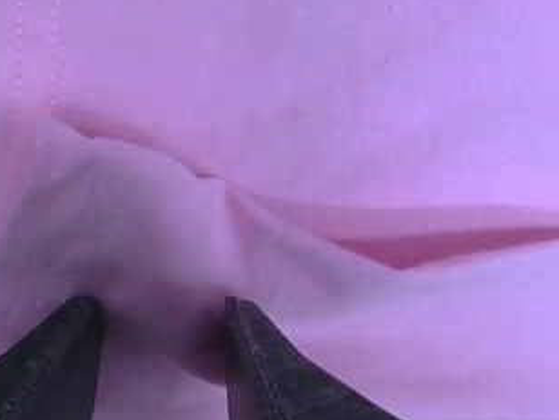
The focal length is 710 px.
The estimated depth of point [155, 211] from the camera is 5.5 inches.
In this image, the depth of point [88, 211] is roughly 5.4 inches.
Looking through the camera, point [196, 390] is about 6.2 inches away.
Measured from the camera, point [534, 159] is 6.4 inches away.
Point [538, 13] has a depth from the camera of 6.0 inches.
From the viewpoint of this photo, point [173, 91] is 5.4 inches away.
